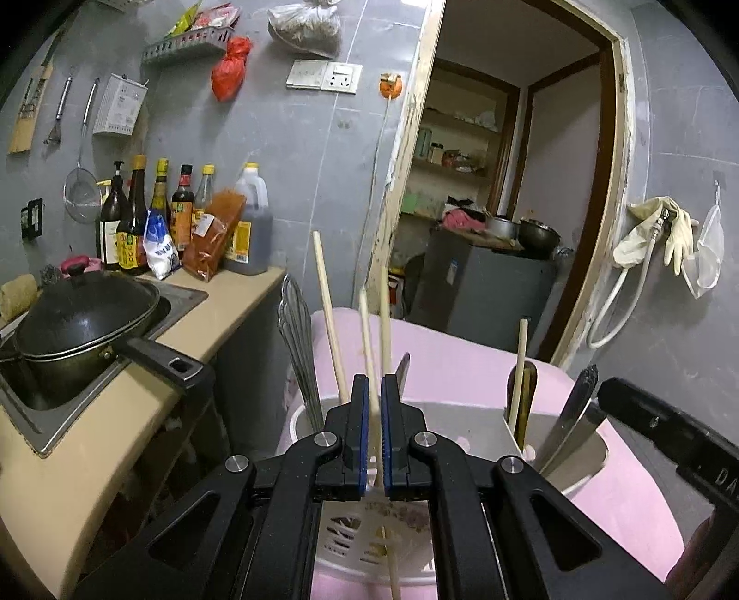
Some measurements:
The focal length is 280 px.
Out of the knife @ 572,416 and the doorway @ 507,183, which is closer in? The knife
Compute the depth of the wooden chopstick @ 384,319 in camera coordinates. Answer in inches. Approx. 5.6 inches
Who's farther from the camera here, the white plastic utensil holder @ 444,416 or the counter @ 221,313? The counter
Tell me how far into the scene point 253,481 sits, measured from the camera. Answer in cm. Approx. 6.3 centimetres
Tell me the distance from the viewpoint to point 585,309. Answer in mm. Approx. 747 millimetres
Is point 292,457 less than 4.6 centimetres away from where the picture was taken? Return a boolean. False
